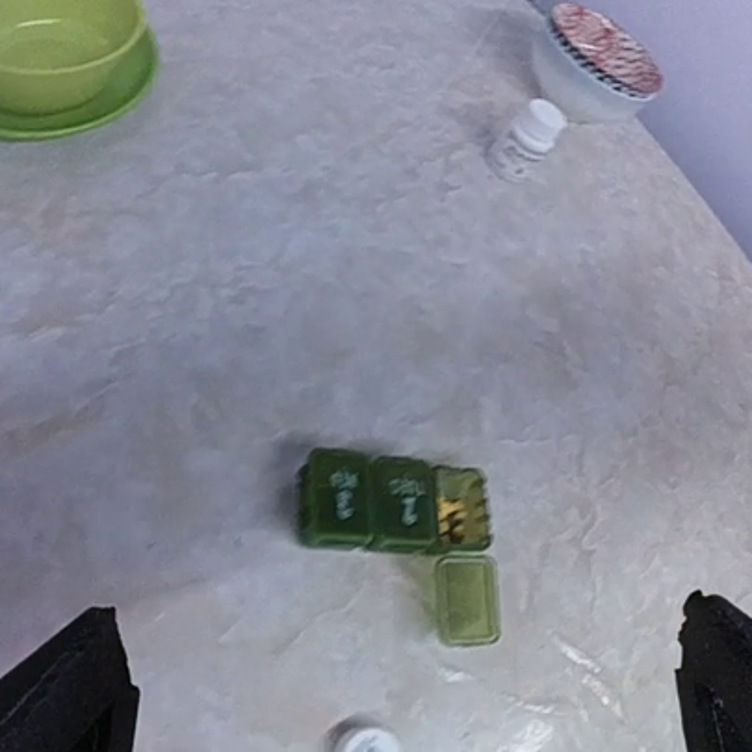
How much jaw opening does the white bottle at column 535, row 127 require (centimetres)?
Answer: 3.3 cm
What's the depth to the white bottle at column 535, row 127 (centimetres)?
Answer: 43.3 cm
